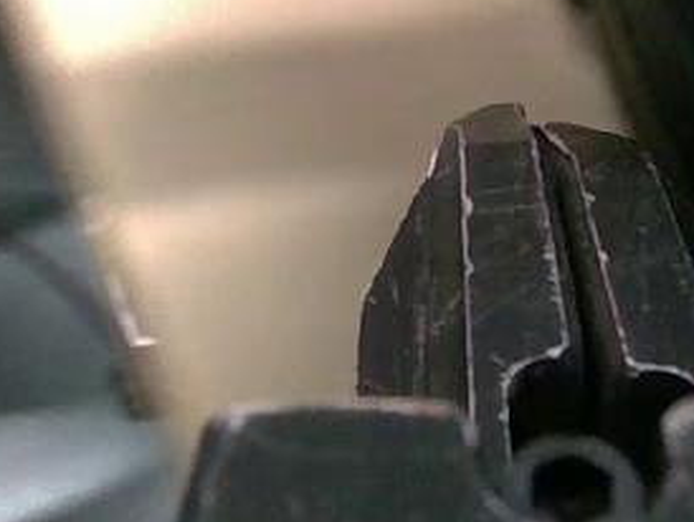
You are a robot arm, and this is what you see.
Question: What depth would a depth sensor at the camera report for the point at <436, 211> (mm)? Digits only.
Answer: 75

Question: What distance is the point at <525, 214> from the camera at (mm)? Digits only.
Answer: 72

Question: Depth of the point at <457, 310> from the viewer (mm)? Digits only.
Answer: 66

